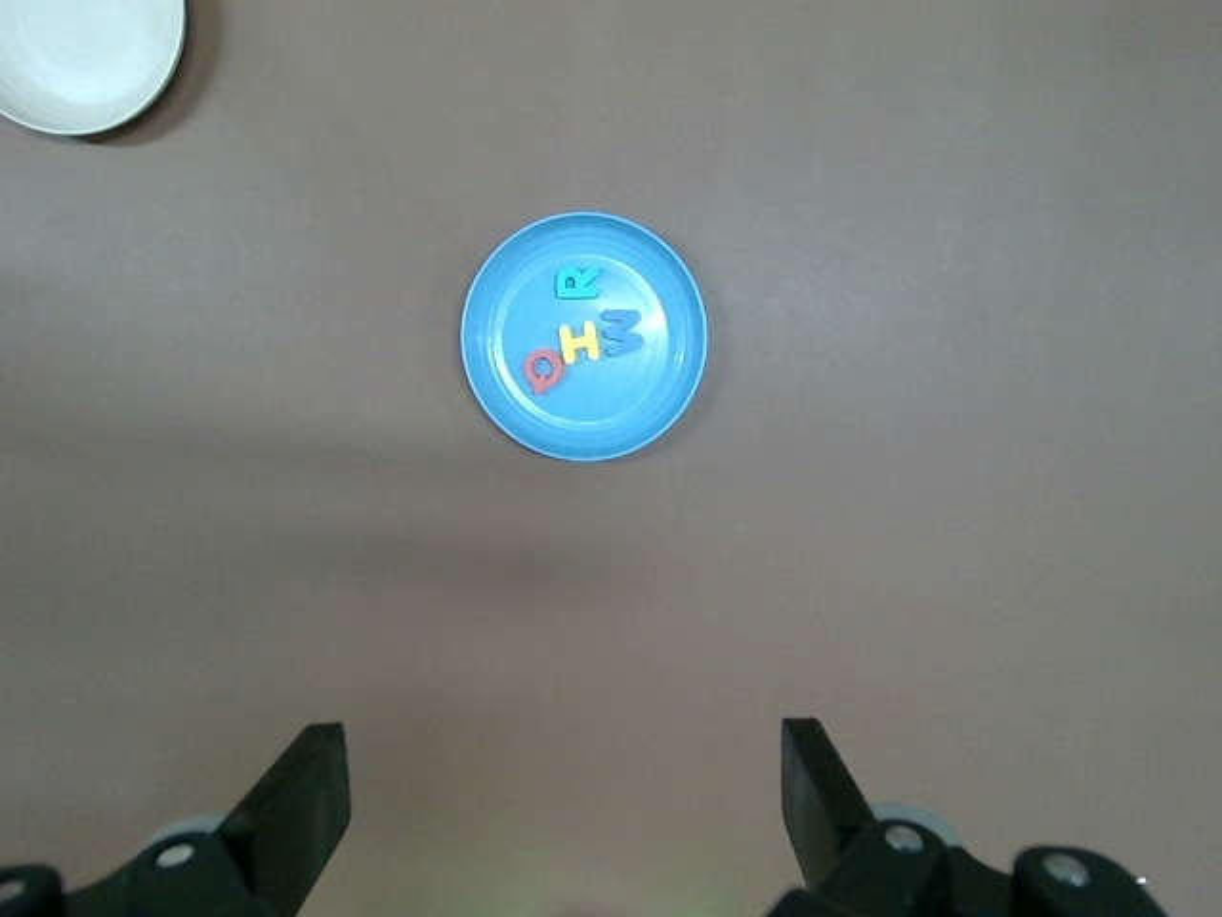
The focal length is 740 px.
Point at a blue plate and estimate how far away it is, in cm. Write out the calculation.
Location: (629, 413)
Opposite edges: (584, 213), (584, 461)
Apparent size = 461 - 213 = 248 px
Physical size ≈ 19.9 cm
Depth = focal length * physical size / apparent size = 740 * 19.9 / 248 = 59.4 cm
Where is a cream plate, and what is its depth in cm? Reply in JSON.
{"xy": [86, 58], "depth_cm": 59.8}
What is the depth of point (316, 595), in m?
0.66
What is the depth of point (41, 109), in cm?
59.9
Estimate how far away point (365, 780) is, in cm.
68.3
